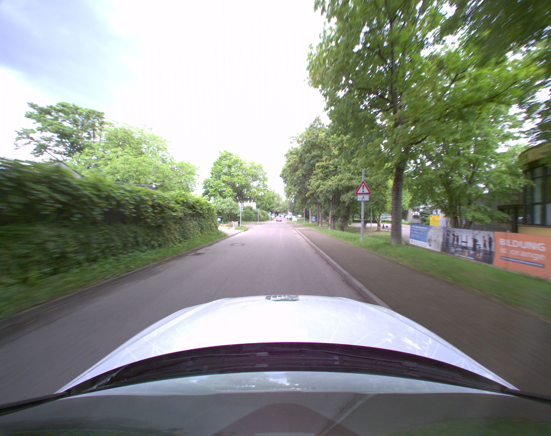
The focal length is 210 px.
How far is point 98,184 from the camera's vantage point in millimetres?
5502

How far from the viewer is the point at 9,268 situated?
3.66 metres

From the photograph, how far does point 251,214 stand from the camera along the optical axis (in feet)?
178

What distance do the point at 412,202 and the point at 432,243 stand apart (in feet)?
10.9

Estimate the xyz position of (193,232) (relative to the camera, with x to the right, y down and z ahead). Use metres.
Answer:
(-4.61, 0.84, 11.02)

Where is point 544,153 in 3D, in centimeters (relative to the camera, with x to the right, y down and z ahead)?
(527, -124, 410)

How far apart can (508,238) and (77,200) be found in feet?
55.7

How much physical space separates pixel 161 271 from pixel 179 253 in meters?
2.22

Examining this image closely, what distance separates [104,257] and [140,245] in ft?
4.52

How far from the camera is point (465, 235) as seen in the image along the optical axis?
12.6m

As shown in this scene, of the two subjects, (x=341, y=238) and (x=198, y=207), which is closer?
(x=198, y=207)

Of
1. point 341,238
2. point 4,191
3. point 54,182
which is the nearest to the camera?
point 4,191

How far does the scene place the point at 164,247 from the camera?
7.93 m

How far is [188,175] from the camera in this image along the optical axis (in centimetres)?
3376

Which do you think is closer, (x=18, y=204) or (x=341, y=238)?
(x=18, y=204)

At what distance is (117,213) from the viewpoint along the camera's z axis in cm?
644

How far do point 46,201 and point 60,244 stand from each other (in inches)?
37.5

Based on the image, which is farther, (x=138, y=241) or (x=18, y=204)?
(x=138, y=241)

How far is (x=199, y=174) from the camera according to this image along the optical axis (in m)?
37.3

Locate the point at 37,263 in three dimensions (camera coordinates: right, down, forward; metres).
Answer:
(-4.80, 0.91, 4.09)

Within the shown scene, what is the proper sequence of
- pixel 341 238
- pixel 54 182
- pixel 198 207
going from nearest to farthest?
pixel 54 182
pixel 198 207
pixel 341 238

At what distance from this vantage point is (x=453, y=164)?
12187mm

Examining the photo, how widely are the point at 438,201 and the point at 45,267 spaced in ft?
67.5
